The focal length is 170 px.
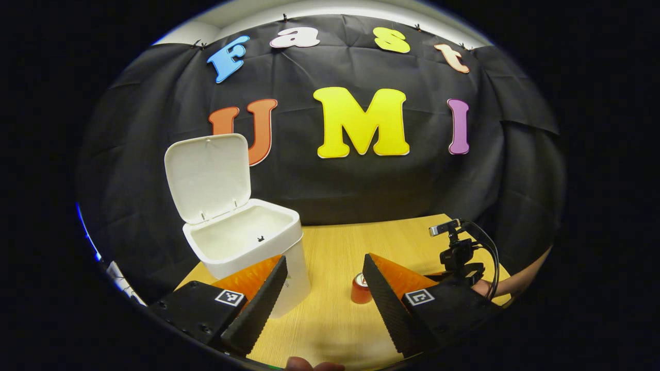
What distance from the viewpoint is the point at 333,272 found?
45.8 centimetres

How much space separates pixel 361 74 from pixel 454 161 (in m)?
0.568

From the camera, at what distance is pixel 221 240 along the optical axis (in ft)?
1.011

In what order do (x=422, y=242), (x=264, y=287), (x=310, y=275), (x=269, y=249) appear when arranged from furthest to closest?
1. (x=422, y=242)
2. (x=310, y=275)
3. (x=269, y=249)
4. (x=264, y=287)

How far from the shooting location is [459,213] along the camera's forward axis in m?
0.675

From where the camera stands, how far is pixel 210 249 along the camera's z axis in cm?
27.5

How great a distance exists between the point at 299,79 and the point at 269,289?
68.2 centimetres

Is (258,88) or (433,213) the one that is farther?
(433,213)

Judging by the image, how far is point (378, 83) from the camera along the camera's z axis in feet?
1.576

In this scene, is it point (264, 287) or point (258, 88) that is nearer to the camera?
point (264, 287)

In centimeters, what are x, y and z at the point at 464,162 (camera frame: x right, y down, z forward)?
(63.9, -15.2, 57.1)

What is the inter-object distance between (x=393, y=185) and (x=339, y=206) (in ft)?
0.792

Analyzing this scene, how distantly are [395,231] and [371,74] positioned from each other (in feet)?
2.392

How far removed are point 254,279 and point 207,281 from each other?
1.689 ft

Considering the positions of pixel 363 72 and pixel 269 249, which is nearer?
pixel 269 249

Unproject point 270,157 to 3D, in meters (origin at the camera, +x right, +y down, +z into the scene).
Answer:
(-0.212, -0.138, 0.572)

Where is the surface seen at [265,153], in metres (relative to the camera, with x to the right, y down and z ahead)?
(-0.231, -0.156, 0.566)

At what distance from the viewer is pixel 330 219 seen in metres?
0.703

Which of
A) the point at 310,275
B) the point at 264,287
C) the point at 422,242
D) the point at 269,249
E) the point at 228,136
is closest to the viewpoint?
the point at 264,287

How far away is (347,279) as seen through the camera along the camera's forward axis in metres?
0.427

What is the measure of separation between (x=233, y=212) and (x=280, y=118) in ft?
1.324

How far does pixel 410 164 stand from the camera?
1.893 ft

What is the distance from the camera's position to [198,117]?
489 mm
